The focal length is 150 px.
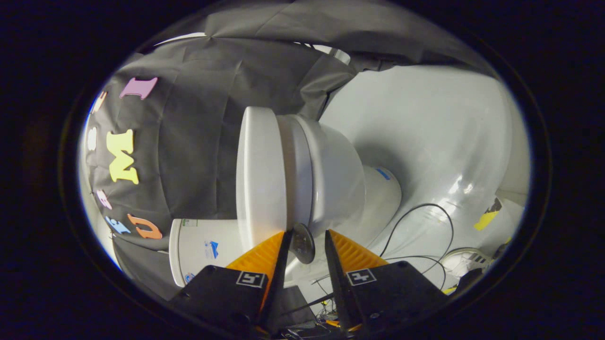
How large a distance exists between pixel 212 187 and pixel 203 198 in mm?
128

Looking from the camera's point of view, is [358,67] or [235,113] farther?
[235,113]

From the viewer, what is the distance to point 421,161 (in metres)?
0.387

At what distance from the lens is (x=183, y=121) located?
2.019 feet

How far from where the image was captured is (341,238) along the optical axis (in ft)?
0.401

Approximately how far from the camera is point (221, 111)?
750 mm

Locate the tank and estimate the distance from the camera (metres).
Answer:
[198,250], 0.349 metres

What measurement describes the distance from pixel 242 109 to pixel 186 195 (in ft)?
2.547

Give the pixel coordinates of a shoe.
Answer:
[465, 259]

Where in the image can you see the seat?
(298,174)

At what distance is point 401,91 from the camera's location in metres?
0.440

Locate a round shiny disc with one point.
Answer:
(303, 243)

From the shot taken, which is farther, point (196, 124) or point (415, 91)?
point (196, 124)

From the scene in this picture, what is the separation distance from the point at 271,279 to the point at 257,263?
0.071 ft

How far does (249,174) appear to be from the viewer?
0.133 m

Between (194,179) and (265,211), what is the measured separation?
38.70 inches

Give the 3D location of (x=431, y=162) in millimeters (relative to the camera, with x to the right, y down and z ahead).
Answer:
(389, -36, 354)

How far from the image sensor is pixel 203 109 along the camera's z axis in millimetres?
669

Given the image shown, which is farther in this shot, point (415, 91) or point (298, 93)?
point (298, 93)

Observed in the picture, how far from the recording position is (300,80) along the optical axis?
80.3 cm

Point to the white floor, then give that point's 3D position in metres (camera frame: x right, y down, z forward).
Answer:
(425, 132), at (0.395, -0.152, 0.371)

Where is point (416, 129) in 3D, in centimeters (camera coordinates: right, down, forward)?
(38.0, -17.0, 40.6)

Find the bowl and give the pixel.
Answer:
(336, 174)
